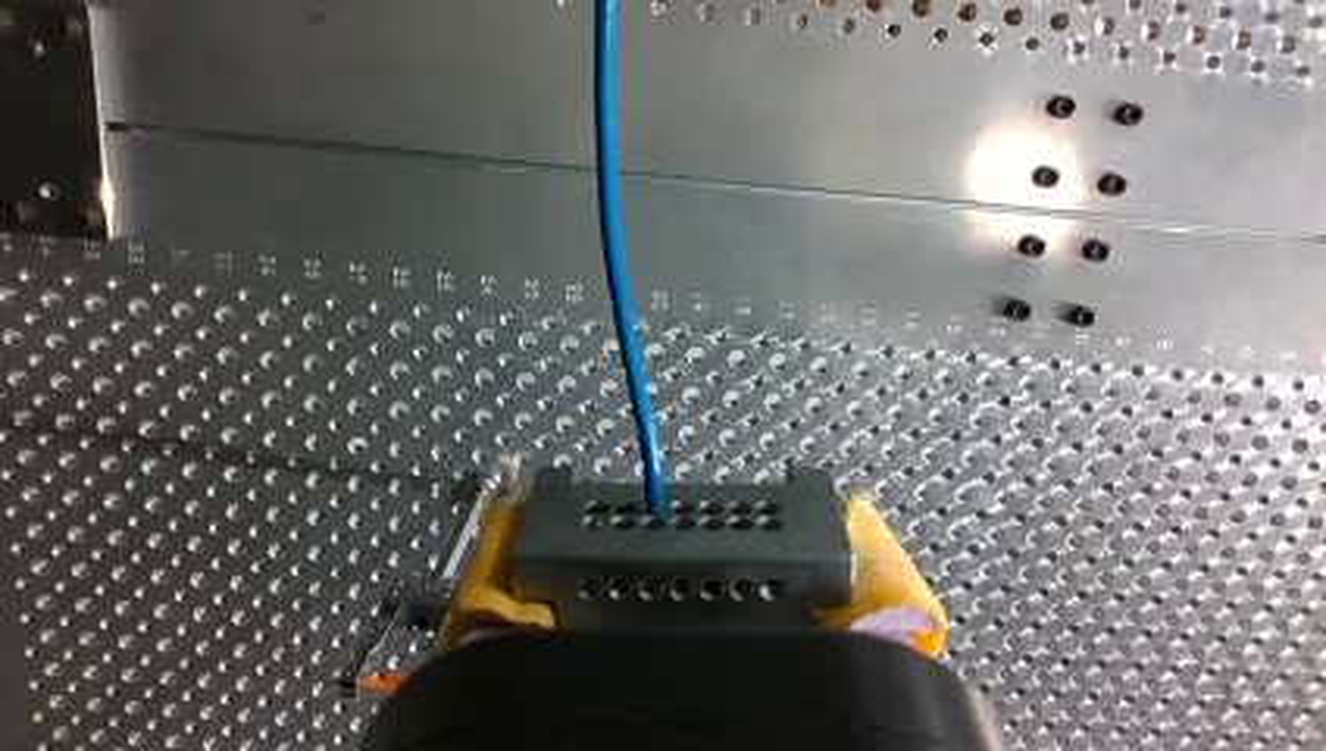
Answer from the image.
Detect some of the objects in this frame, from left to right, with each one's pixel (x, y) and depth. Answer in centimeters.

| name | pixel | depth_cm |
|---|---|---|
| black screw | [14, 214] | 42.0 |
| black metal plate | [51, 158] | 41.4 |
| black screw | [64, 29] | 39.7 |
| black screw | [1061, 107] | 41.0 |

